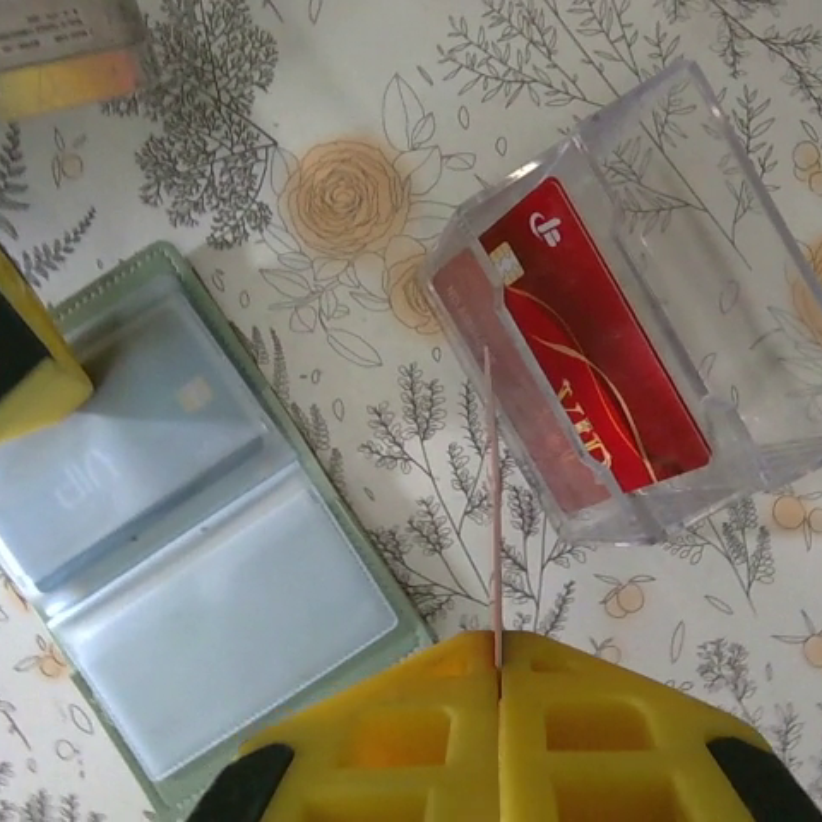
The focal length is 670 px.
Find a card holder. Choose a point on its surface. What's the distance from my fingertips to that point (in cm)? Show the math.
Where the fingertips would meet: at (498, 665), depth ≈ 9.3 cm
Card holder: at (178, 538), depth ≈ 21.1 cm
Forward = object depth - fingertip depth = 21.1 - 9.3 = 11.8 cm
Right of the fingertips ≈ -10.0 cm
Down from the fingertips ≈ 0.5 cm
Distance = √(forward² + right² + down²) = √(11.8² + (-10.0)² + 0.5²) = 15.5 cm
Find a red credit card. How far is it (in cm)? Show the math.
Pixel: (589, 343)
Opposite edges: (514, 208), (664, 478)
Apparent span = √((664 - 514)² + (478 - 208)²) = 309 px
True span ≈ 8.4 cm
Depth = focal length · true span / apparent span = 670 · 8.4 / 309 = 18.2 cm
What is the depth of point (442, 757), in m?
0.070
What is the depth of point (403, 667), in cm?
8.0
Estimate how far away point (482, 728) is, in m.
0.065
